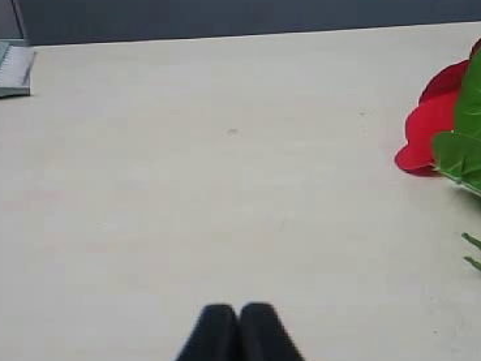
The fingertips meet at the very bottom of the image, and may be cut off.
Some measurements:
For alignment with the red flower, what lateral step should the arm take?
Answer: About 5.3 in right, I think.
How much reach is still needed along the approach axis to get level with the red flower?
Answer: Around 12.8 in to go.
